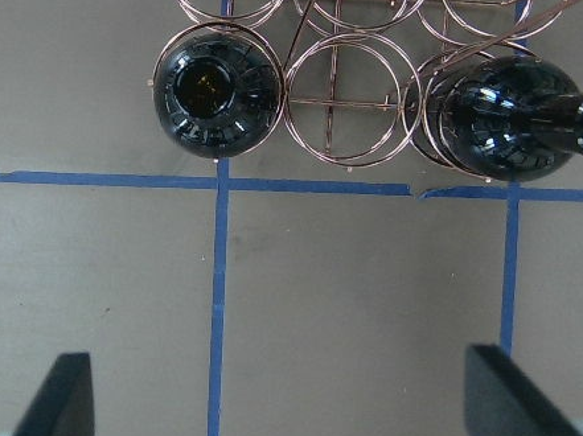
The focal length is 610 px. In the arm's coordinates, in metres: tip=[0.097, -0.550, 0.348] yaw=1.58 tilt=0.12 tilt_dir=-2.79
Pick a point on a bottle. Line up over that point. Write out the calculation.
Bottle: at (506, 116)
Going straight down, the gripper lands at: (263, 214)
Gap right in the image ≈ 0.128 m
Gap up in the image ≈ 0.070 m
Image right, in the arm's axes = (cos(yaw), sin(yaw)) = (cos(1.58), sin(1.58)) = (-0.009, 1.000)
Image up, in the arm's axes = (-sin(yaw), cos(yaw)) = (-1.000, -0.009)
Move = gap right × image right + gap up × image up = 0.128 × (-0.009, 1.000) + 0.070 × (-1.000, -0.009) = (-0.071, 0.127) m
Goal = tip + move = (0.097, -0.550) + (-0.071, 0.127) = (0.026, -0.423) m
Distance to move = √((-0.071)² + 0.127²) = 0.145 m
Lined up before moving (within 0.02 m)? 0.145 ≥ 0.02, so no
